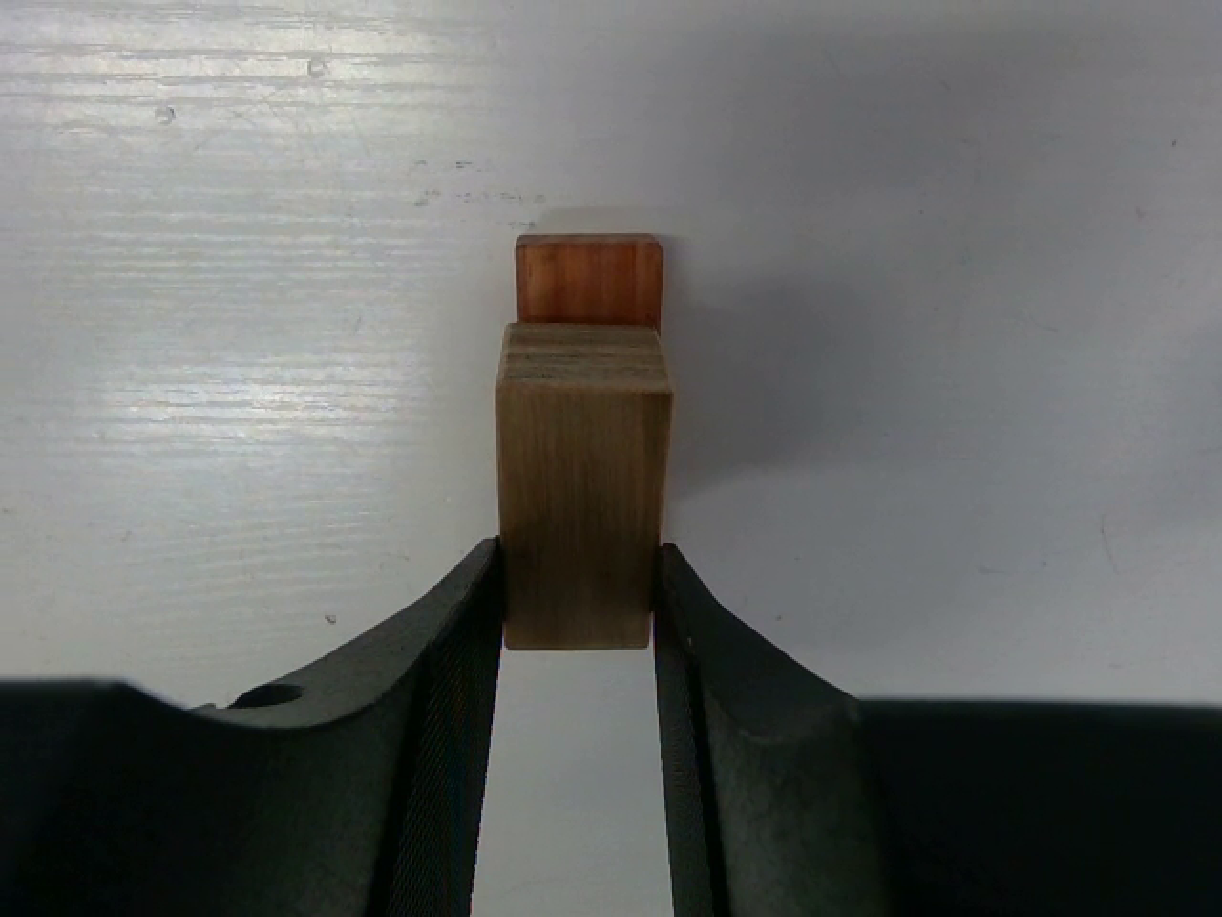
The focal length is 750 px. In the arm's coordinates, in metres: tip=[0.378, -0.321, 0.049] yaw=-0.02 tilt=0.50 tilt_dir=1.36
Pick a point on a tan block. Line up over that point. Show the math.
Tan block: pixel (583, 488)
Spot straight below the gripper: (578, 552)
Offset right in the picture ≈ 0.001 m
Offset up in the picture ≈ 0.017 m
Picture right, in the arm's axes = (cos(yaw), sin(yaw)) = (cos(-0.02), sin(-0.02)) = (1.000, -0.020)
Picture up, in the arm's axes = (-sin(yaw), cos(yaw)) = (0.020, 1.000)
Move = offset right × picture right + offset up × picture up = 0.001 × (1.000, -0.020) + 0.017 × (0.020, 1.000) = (0.001, 0.017) m
Target = tip + move = (0.378, -0.321) + (0.001, 0.017) = (0.379, -0.304) m
Length of the move = √(0.001² + 0.017²) = 0.017 m
Lined up already (within 0.02 m)? 0.017 < 0.02, so yes
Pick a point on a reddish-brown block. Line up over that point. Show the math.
Reddish-brown block: pixel (589, 281)
Spot straight below the gripper: (578, 552)
Offset right in the picture ≈ 0.004 m
Offset up in the picture ≈ 0.049 m
Picture right, in the arm's axes = (cos(yaw), sin(yaw)) = (cos(-0.02), sin(-0.02)) = (1.000, -0.020)
Picture up, in the arm's axes = (-sin(yaw), cos(yaw)) = (0.020, 1.000)
Move = offset right × picture right + offset up × picture up = 0.004 × (1.000, -0.020) + 0.049 × (0.020, 1.000) = (0.005, 0.049) m
Target = tip + move = (0.378, -0.321) + (0.005, 0.049) = (0.383, -0.272) m
Length of the move = √(0.005² + 0.049²) = 0.049 m
Lined up already (within 0.02 m)? 0.049 ≥ 0.02, so no
